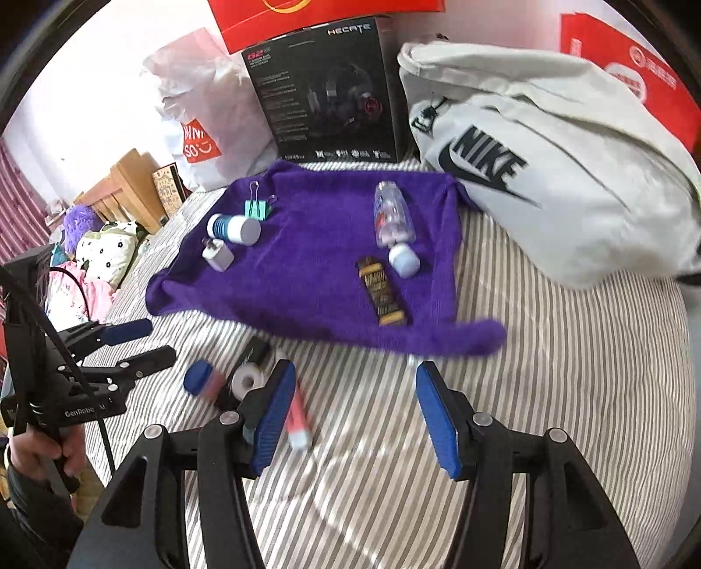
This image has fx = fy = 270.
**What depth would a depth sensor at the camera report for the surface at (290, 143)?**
39.4 cm.

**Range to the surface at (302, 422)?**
18.8 cm.

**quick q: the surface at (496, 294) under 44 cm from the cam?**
Yes.

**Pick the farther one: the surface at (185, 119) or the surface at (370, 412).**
The surface at (185, 119).

